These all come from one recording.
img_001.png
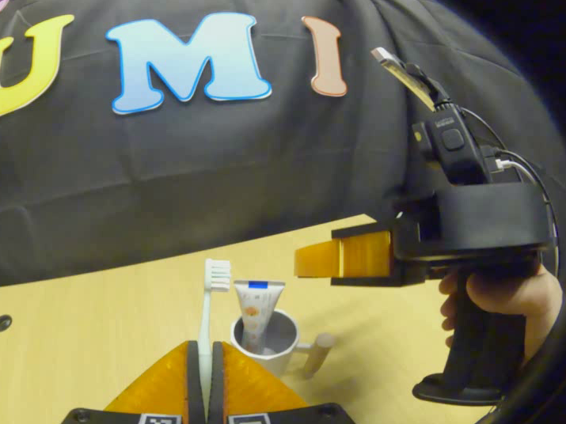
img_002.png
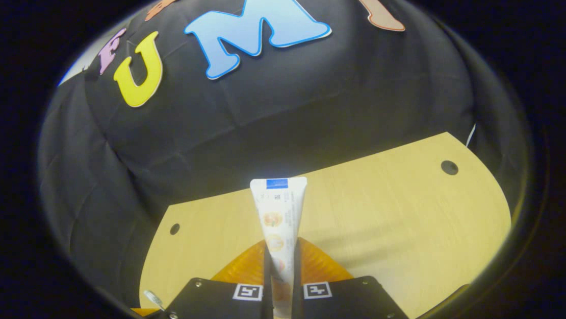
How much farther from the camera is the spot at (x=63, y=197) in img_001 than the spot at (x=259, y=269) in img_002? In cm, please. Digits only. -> 31.9
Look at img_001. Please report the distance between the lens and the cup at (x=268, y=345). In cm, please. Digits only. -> 30.6
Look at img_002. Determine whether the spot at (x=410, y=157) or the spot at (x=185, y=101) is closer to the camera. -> spot at (x=410, y=157)
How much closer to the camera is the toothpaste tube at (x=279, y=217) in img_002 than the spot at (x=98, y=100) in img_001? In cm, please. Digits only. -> 27.0
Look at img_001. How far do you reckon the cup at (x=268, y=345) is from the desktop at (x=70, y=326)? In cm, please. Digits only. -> 36.4
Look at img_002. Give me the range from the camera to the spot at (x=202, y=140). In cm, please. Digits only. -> 48.0
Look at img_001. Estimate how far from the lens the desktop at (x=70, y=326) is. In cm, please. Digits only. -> 28.5
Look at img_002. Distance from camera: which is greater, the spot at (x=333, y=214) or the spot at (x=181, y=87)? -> spot at (x=181, y=87)
